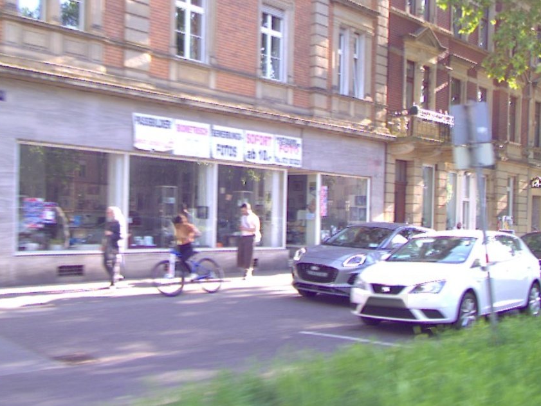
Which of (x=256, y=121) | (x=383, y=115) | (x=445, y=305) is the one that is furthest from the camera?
(x=383, y=115)

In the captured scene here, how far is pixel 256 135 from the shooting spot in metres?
17.6

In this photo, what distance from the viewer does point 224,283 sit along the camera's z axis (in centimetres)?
1420

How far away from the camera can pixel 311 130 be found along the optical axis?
19.4 metres

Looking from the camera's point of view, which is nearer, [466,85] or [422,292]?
[422,292]

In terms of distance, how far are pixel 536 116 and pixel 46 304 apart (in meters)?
27.8

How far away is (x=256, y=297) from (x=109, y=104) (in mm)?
5424

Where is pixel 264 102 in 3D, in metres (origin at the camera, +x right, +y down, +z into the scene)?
(-0.22, -2.71, 18.13)

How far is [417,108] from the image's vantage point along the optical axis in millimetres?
21886

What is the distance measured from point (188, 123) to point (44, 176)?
17.5ft

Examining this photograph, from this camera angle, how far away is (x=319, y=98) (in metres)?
19.6

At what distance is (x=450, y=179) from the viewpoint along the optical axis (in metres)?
27.4

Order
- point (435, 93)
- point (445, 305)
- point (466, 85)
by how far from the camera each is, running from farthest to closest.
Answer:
point (466, 85)
point (435, 93)
point (445, 305)

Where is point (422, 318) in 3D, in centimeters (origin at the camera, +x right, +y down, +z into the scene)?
(201, 149, 880)

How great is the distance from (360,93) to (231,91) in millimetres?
6023

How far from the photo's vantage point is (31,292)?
454 inches

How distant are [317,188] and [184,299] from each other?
9.19m

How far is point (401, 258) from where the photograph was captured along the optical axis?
9886mm

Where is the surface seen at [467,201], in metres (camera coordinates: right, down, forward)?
(8.27, -0.06, 28.30)

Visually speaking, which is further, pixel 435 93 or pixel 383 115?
pixel 435 93

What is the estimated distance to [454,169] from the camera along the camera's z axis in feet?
85.8

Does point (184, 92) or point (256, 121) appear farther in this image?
point (256, 121)

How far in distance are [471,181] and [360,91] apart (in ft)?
29.2
